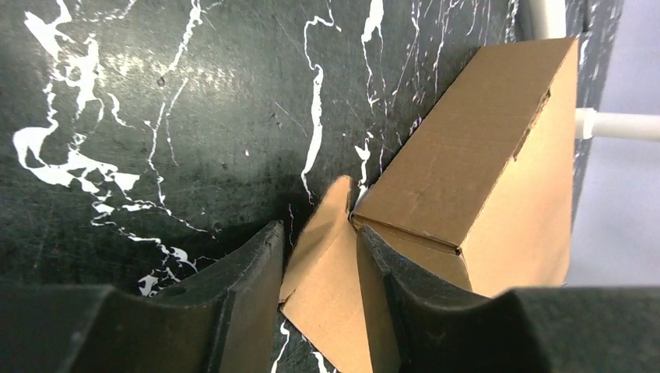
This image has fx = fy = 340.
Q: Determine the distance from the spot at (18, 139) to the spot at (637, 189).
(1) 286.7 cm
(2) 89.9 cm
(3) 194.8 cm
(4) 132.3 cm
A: (2)
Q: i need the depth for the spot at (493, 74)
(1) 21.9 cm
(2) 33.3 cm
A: (1)
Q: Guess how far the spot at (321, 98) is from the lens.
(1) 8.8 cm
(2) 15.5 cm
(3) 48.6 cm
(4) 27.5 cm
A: (2)
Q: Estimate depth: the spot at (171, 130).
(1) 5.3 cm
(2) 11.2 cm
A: (2)
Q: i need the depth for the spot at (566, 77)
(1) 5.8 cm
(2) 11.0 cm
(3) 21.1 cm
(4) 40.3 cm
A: (3)
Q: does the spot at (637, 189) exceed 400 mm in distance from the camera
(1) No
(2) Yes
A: (2)
